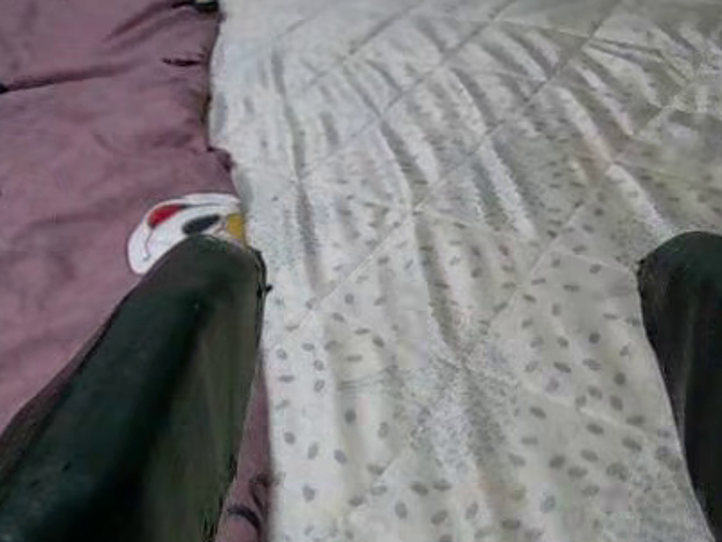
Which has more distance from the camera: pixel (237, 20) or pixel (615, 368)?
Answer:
pixel (237, 20)
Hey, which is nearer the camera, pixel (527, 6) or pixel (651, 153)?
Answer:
pixel (651, 153)
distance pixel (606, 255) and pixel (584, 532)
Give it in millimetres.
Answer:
roughly 173 millimetres
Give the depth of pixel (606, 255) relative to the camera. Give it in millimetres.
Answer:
roughly 426 millimetres
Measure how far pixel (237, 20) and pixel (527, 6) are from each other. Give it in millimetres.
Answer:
roughly 302 millimetres
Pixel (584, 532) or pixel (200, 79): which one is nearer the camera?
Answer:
pixel (584, 532)
